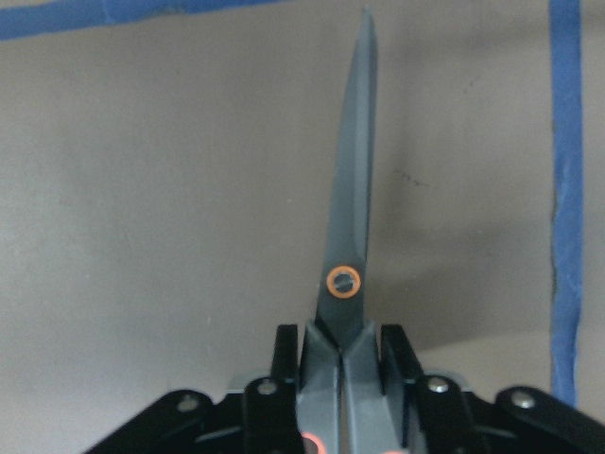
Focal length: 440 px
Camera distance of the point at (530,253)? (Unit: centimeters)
~16.3cm
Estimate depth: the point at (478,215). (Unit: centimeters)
~16.1cm
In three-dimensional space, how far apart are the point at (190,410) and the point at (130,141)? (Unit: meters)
~0.100m
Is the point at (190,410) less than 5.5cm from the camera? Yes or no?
No
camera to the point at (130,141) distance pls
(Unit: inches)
~6.3in
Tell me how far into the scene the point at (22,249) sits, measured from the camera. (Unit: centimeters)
~16.9cm
